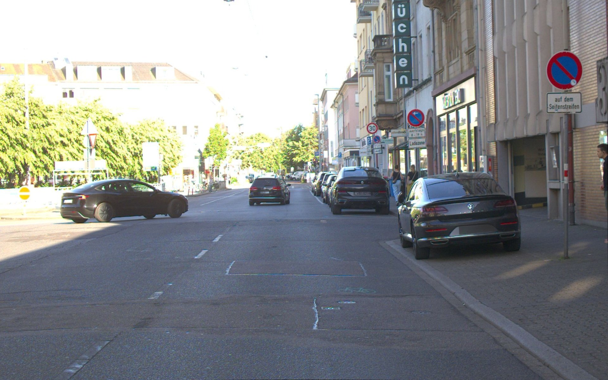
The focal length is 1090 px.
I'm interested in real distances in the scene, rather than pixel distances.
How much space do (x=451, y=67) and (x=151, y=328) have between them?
3324 cm

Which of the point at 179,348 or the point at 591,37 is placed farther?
the point at 591,37

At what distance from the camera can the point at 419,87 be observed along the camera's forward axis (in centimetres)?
5511

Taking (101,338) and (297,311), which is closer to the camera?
(101,338)

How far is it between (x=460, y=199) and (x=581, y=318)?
6.95 meters

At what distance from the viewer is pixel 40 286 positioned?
15.5 m

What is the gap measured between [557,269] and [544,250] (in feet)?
8.70

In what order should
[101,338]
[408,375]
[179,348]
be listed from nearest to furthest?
[408,375]
[179,348]
[101,338]

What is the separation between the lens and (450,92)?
42.5 meters

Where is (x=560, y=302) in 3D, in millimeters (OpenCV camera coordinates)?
(2943, 1320, 12339)

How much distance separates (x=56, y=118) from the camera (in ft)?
256

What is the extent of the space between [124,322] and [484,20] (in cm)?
2608

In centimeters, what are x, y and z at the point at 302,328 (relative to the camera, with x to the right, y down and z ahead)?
(1, 144, 1100)

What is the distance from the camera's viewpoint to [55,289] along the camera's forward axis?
15.0 meters

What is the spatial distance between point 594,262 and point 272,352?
834 centimetres

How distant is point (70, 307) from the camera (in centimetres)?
1270

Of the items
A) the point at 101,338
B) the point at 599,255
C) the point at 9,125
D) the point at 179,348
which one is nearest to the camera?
the point at 179,348

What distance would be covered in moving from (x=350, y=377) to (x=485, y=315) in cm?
417

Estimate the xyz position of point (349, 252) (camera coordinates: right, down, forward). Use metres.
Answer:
(0.91, 1.28, 20.95)

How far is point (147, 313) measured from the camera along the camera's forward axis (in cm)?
1188

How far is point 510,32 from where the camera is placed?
3120cm

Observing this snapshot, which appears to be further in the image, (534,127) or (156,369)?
(534,127)

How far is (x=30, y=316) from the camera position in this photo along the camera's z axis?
1205 centimetres
